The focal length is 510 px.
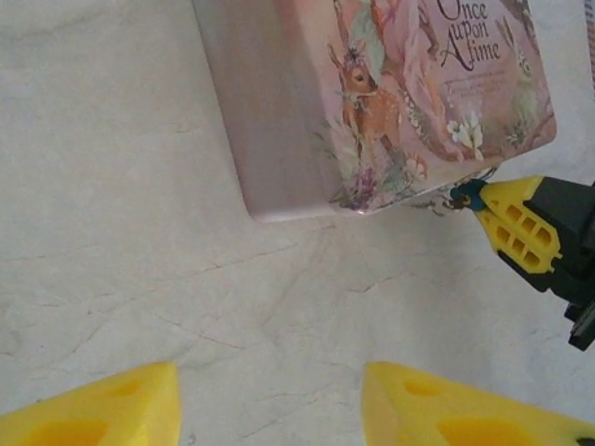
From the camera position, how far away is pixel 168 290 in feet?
0.896

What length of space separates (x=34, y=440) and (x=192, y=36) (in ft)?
0.874

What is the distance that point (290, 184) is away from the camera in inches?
10.66

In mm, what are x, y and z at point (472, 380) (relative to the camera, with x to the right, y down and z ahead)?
(148, 133, 444)

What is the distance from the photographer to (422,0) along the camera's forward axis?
0.975 ft

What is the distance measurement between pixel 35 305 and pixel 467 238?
1.164 feet

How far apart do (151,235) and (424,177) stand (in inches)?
5.99

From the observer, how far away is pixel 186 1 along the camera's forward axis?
0.293m

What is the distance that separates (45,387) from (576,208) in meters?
0.303

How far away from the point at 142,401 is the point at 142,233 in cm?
20.1

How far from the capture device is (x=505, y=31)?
359mm

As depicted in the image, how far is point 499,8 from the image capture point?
35.7cm

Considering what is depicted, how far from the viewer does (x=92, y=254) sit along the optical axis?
0.248 m

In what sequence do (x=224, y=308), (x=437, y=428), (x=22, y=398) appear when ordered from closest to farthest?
(x=437, y=428) < (x=22, y=398) < (x=224, y=308)

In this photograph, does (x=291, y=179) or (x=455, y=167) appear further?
(x=455, y=167)

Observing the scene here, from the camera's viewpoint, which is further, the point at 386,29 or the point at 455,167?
the point at 455,167

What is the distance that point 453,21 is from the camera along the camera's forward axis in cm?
31.8

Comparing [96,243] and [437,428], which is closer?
[437,428]

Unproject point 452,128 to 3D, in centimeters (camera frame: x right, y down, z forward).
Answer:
(9.2, -5.7, 30.6)

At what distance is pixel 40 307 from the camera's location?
0.759 feet

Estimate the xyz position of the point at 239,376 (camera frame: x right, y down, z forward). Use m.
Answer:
(-0.034, 0.089, 0.298)

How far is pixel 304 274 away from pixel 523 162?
31.8cm

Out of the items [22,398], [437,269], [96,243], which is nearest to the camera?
[22,398]
